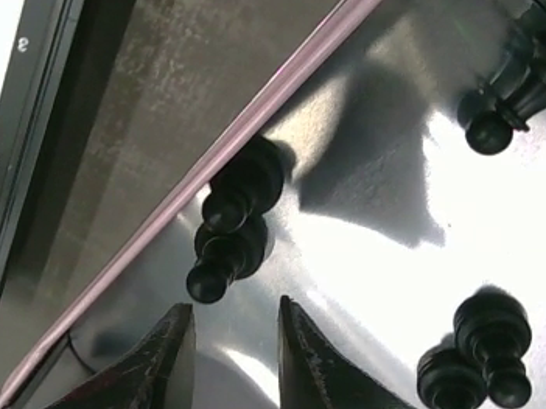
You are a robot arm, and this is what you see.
The straight-line distance between the surface at (209, 218) and the surface at (490, 106) is 7.7 centimetres.
Measured from the camera, the surface at (369, 129) is 16.7 centimetres away.
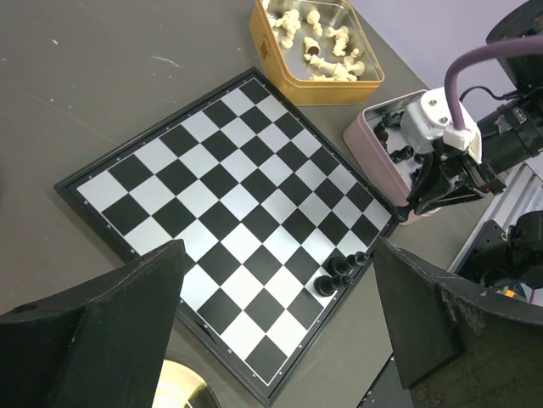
The straight-line distance between the surface at (140, 217) and the surface at (293, 29) is 41.4 centimetres.
Measured from the camera, the surface at (453, 155) is 30.5 centimetres away.
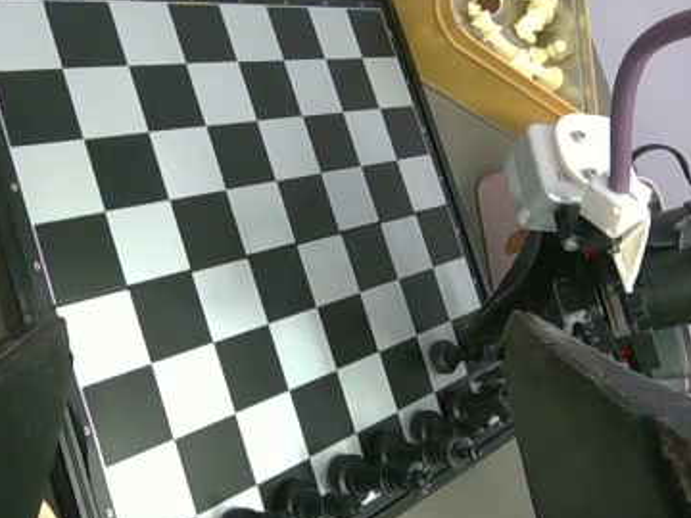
The straight-line distance between the surface at (413, 396) and the surface at (66, 215) is 22.6 centimetres.
Measured from the camera, the surface at (647, 373) is 39.1 centimetres away.
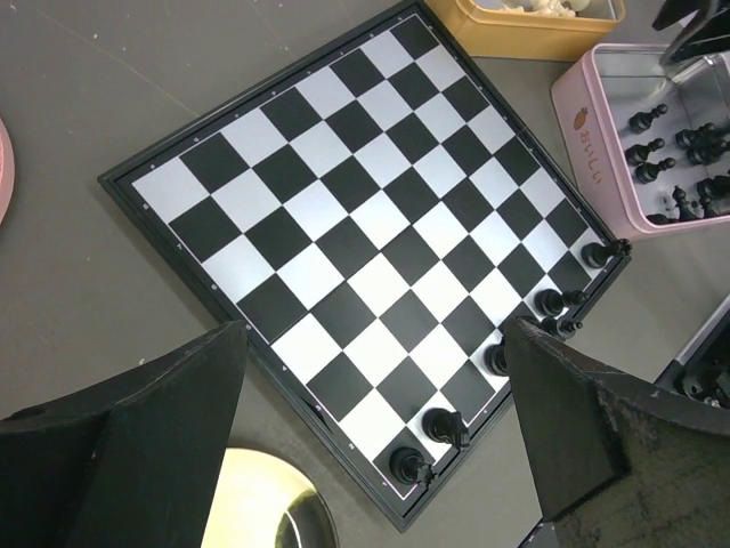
The straight-line distance between the surface at (253, 193) and the surface at (422, 140) is 14.8 centimetres.
Measured from the camera, the surface at (253, 193) is 32.2 centimetres away.
